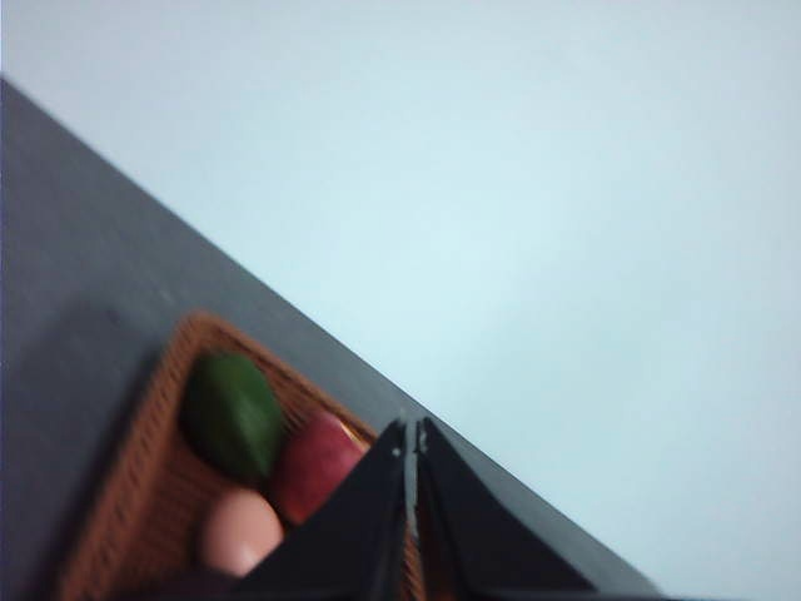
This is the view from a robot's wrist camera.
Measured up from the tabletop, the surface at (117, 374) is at 0.0 centimeters.
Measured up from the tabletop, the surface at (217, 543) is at 3.8 centimeters.
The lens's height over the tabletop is 23.4 centimeters.
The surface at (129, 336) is 0.0 centimeters above the tabletop.
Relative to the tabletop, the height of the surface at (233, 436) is 4.0 centimeters.
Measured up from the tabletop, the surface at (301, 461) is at 5.4 centimeters.
